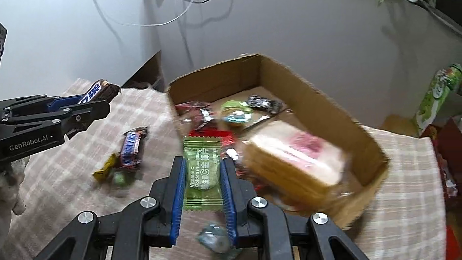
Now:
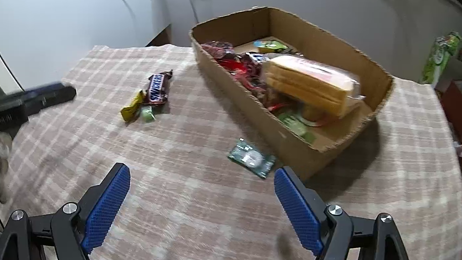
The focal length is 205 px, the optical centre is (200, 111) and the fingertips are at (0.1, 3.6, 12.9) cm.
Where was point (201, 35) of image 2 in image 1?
[179, 92]
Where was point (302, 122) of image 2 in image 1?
[279, 206]
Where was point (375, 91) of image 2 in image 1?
[366, 167]
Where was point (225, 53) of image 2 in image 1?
[202, 121]
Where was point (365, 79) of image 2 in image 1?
[357, 153]
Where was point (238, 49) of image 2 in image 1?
[221, 104]
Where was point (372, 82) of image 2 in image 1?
[364, 157]
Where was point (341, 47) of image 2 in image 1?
[335, 115]
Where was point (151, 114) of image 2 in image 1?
[122, 180]
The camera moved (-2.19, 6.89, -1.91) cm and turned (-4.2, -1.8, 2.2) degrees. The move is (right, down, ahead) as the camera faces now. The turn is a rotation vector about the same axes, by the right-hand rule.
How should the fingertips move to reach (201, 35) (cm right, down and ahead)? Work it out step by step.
In image 1: (179, 92)
Lens distortion: too large to triangulate
Depth ≈ 30.3 cm
Right of the camera ≈ 0.1 cm
Down from the camera ≈ -11.9 cm
Offset = (right, down, depth) − fingertips = (0.1, -11.9, 30.3) − (0.1, 3.6, 12.9) = (0.0, -15.5, 17.4) cm
Is that point where the fingertips would close? no
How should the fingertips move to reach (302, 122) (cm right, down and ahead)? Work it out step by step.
In image 1: (279, 206)
Lens distortion: too large to triangulate
Depth ≈ 20.5 cm
Right of the camera ≈ 11.3 cm
Down from the camera ≈ 1.2 cm
Offset = (right, down, depth) − fingertips = (11.3, 1.2, 20.5) − (0.1, 3.6, 12.9) = (11.2, -2.4, 7.6) cm
Is that point where the fingertips would close? no
